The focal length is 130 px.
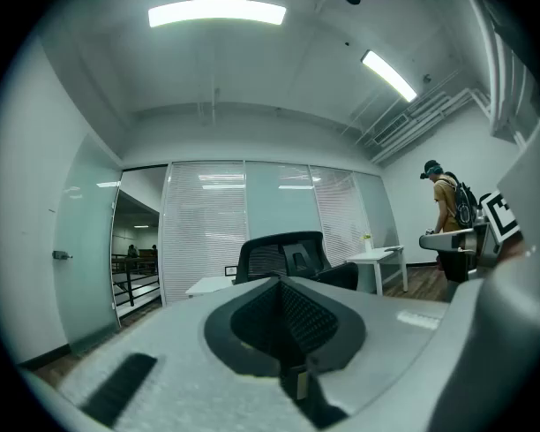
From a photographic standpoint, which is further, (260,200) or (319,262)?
(260,200)

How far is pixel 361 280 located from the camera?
188.0 cm

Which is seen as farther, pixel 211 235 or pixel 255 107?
pixel 255 107

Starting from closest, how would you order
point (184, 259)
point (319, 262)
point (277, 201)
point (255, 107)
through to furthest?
point (319, 262) < point (184, 259) < point (277, 201) < point (255, 107)

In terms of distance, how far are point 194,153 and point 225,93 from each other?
1.102m

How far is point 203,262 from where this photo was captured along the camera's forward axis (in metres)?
1.471

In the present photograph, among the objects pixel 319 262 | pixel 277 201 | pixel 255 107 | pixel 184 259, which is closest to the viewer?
pixel 319 262

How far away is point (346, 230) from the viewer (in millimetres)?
2013

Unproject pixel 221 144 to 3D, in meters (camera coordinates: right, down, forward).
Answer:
(-0.761, -1.124, 1.883)

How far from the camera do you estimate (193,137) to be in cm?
180.6

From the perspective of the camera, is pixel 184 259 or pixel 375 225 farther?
pixel 375 225

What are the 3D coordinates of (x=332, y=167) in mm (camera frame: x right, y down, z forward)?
(1157, -906, 2256)

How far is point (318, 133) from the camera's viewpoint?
2.451 meters

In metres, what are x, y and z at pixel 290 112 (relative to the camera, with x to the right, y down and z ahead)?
(0.410, -2.090, 2.265)

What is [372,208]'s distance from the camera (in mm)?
2297

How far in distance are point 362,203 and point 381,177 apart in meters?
1.306

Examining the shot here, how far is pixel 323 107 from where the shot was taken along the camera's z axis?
6.489ft

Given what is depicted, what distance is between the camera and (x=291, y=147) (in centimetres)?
216.8

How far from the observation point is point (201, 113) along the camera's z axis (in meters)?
1.773

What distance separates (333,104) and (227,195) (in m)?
2.559

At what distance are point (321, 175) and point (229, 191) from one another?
1.549 m

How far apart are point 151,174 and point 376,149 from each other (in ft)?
16.117

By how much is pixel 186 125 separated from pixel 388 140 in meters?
4.088
